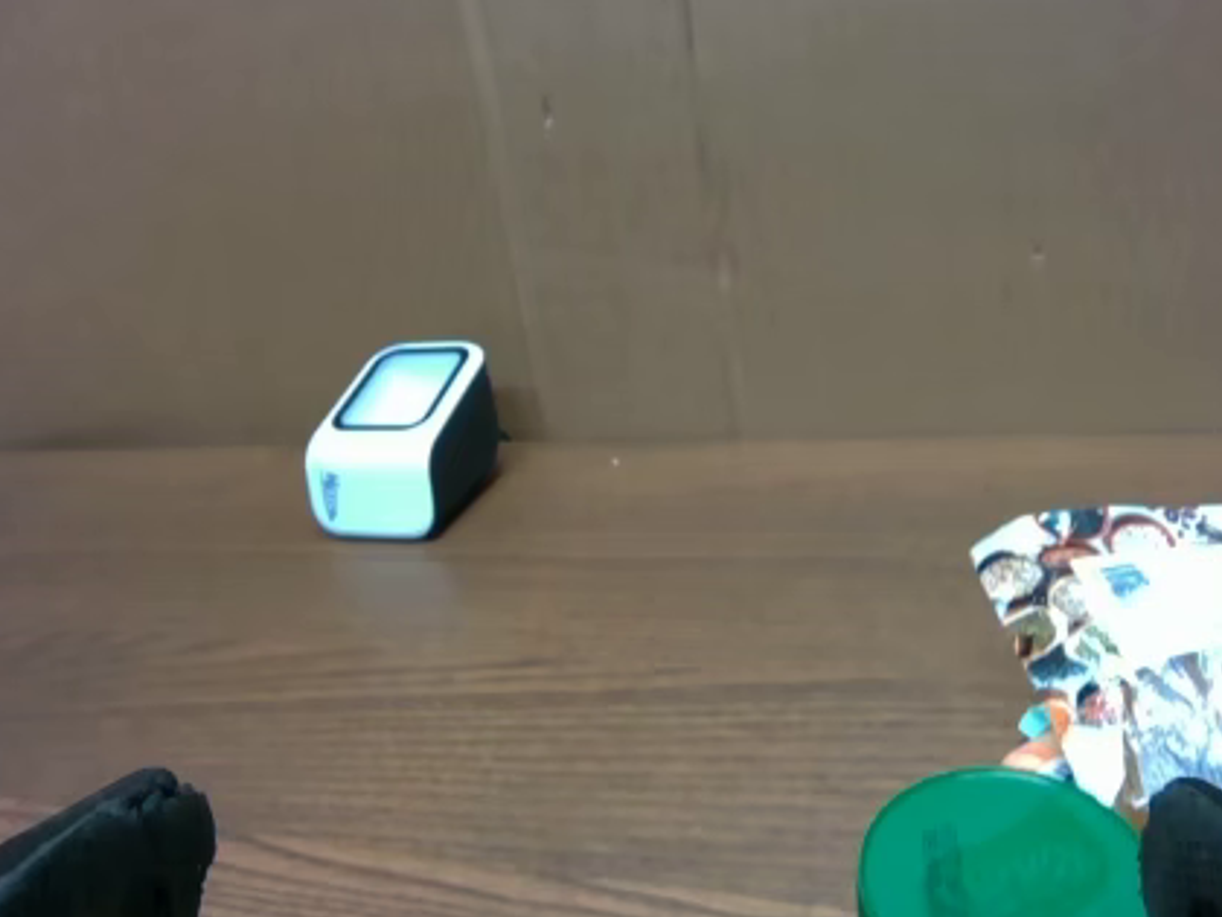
Query: A helper must lay a rope straight from the camera to one object. Which requires the shortest rope, the scanner or the green cap at x=1002, y=889?
Result: the green cap
Query: If the aim is to nudge the scanner so it ends up nearer the green cap at x=1002, y=889, should the gripper contact the scanner on its left or right side from the camera's perspective?
Result: left
Query: For a person facing the camera, which one is on their left, the green cap at x=1002, y=889 or the scanner?
Result: the green cap
